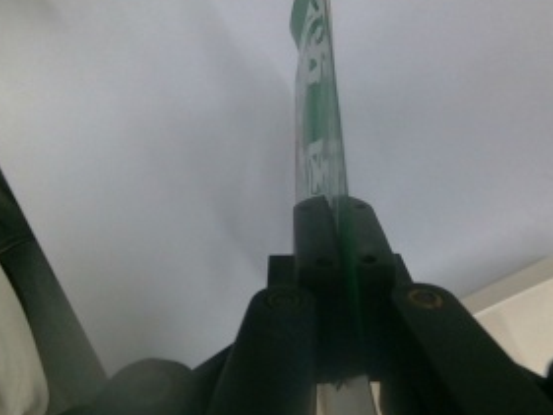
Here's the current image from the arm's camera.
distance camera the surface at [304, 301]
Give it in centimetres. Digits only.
7
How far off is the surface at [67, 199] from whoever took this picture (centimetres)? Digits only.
34
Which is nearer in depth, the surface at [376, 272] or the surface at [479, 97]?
surface at [376, 272]
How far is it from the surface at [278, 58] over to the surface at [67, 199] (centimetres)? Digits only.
20
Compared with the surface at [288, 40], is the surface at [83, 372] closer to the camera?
No.
